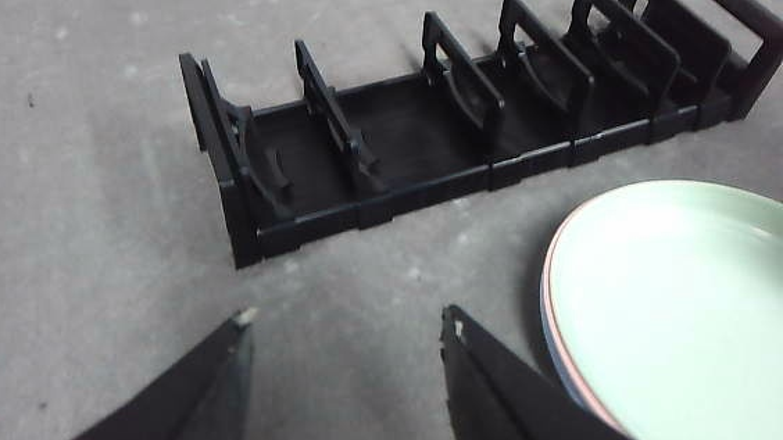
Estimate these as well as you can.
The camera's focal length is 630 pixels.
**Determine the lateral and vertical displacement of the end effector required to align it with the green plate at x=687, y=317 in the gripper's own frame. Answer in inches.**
Right 7.7 in, down 5.3 in.

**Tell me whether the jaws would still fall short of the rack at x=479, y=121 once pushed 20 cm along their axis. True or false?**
True.

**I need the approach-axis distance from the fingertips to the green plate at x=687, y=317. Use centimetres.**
21.3 cm.

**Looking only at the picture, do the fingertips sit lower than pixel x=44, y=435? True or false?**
False.

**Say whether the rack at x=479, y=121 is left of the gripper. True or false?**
False.

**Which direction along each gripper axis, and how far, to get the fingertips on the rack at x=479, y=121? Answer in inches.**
Right 3.4 in, down 1.6 in, forward 11.9 in.

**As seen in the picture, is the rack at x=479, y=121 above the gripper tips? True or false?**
True.

